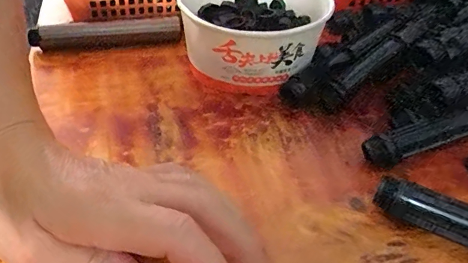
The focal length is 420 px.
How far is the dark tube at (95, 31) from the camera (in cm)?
42.9
